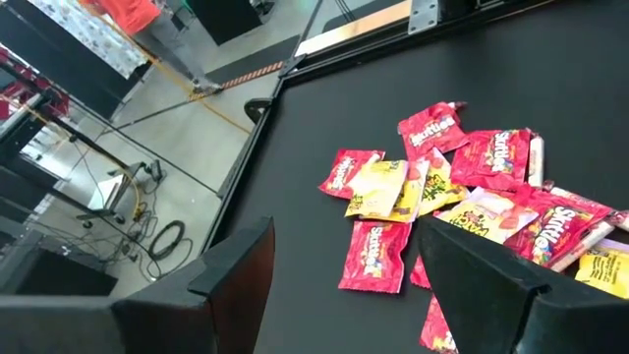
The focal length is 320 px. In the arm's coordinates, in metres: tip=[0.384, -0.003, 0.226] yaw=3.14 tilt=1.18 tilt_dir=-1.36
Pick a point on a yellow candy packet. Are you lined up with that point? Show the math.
Yellow candy packet: pixel (603, 262)
Spot straight below the gripper: below the image
Offset right in the image ≈ 0.129 m
Offset up in the image ≈ 0.063 m
Image right, in the arm's axes = (cos(yaw), sin(yaw)) = (cos(3.14), sin(3.14)) = (-1.000, 0.002)
Image up, in the arm's axes = (-sin(yaw), cos(yaw)) = (-0.002, -1.000)
Move = offset right × image right + offset up × image up = 0.129 × (-1.000, 0.002) + 0.063 × (-0.002, -1.000) = (-0.129, -0.063) m
Goal = tip + move = (0.384, -0.003) + (-0.129, -0.063) = (0.255, -0.066) m
Distance to move = √((-0.129)² + (-0.063)²) = 0.144 m
Lined up (within 0.02 m)? 0.144 ≥ 0.02, so no
